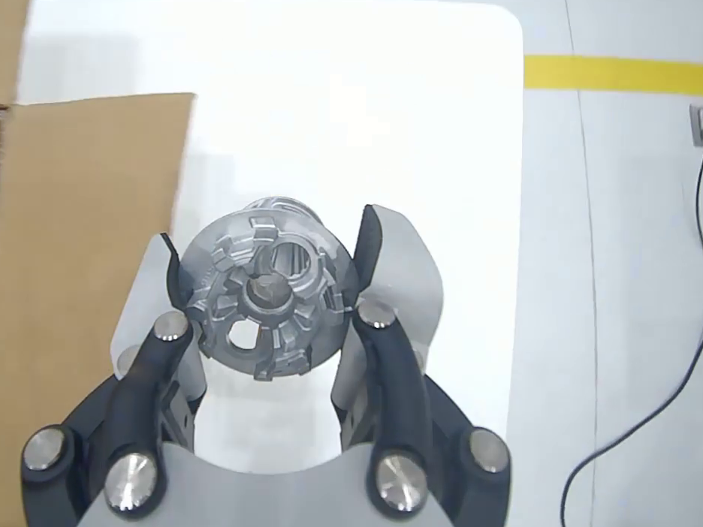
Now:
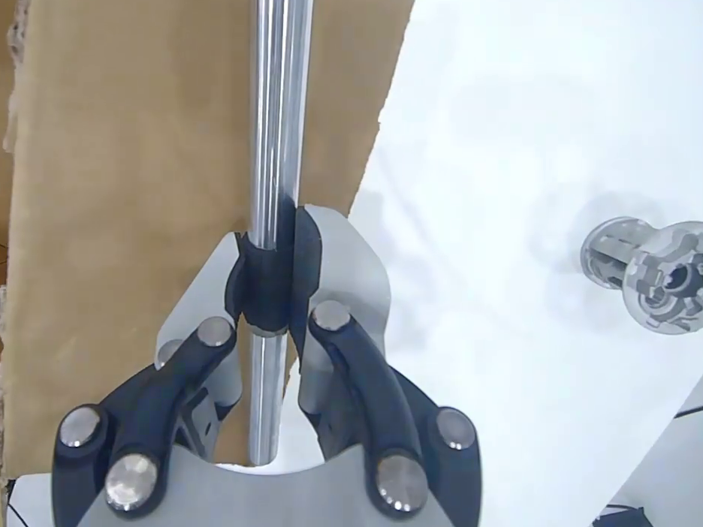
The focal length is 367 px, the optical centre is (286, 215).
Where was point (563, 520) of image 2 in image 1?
hidden
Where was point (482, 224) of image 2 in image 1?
hidden
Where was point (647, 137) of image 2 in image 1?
[399, 192]
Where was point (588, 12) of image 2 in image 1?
[341, 130]
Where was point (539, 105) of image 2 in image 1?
[330, 188]
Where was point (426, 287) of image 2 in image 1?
hidden
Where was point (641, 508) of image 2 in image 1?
out of view
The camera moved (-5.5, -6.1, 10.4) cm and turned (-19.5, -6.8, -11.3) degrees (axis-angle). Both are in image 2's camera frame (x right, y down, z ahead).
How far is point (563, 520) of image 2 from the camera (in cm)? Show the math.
Same point in image 1: hidden, so can't triangulate
Estimated depth ≈ 25.9 cm
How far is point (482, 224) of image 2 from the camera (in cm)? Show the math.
Same point in image 1: hidden, so can't triangulate
Estimated depth ≈ 23.5 cm
